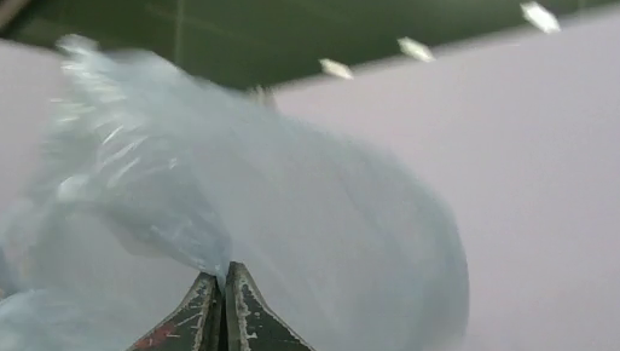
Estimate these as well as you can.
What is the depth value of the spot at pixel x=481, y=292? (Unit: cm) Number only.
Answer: 77.1
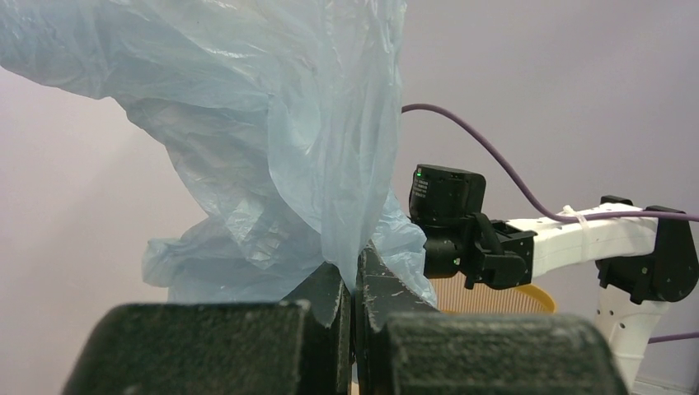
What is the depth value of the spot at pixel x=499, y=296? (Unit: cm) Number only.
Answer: 61.4
